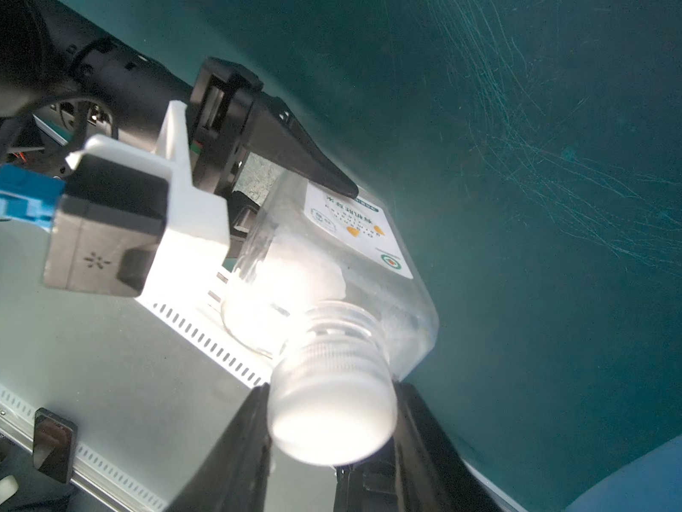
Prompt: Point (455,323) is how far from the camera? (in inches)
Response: 14.1

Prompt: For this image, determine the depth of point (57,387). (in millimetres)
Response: 479

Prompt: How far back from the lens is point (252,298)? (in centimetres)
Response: 10.8

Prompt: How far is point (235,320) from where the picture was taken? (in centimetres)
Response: 11.3

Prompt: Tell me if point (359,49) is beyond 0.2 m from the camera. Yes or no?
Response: yes

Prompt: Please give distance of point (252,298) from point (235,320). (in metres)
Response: 0.013

